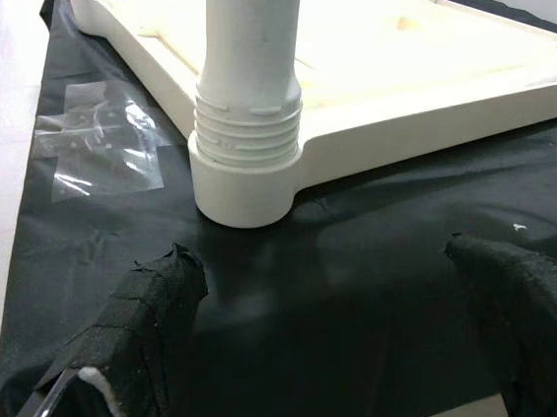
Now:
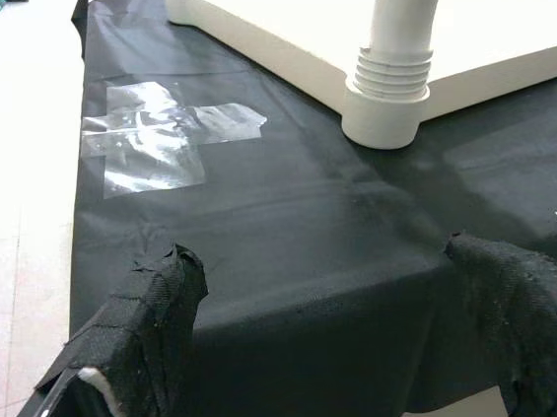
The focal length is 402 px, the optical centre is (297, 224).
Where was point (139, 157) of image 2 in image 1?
[94, 159]
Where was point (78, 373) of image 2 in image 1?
on the gripper
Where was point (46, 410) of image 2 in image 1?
on the gripper
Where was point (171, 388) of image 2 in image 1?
on the gripper
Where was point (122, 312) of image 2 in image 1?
on the gripper
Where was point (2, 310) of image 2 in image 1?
out of view
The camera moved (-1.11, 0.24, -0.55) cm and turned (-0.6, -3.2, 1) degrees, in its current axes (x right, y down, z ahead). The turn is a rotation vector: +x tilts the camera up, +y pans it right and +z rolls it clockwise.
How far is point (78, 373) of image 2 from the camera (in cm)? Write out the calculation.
Same point in image 1: it moves with the camera, so can't triangulate
Depth by eye ≈ 5.8 cm
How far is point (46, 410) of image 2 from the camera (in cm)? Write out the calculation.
Same point in image 1: it moves with the camera, so can't triangulate
Depth by eye ≈ 5.5 cm
